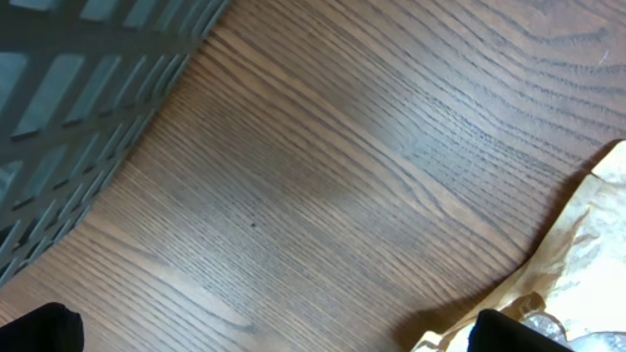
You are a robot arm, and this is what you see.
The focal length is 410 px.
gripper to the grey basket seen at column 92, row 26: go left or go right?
Left, judging by the image.
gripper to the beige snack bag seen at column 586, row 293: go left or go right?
Right, judging by the image.
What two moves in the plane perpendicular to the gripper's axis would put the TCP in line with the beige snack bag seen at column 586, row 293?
Move 18 centimeters to the right and 9 centimeters down.
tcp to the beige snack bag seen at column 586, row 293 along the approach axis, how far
11 centimeters ahead.
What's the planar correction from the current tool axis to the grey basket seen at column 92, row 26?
In the end effector's frame, pointing the fingers straight at the grey basket seen at column 92, row 26 calls for a shift of 5 centimeters to the left and 6 centimeters up.
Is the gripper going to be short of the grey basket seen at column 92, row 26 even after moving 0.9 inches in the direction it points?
Yep.
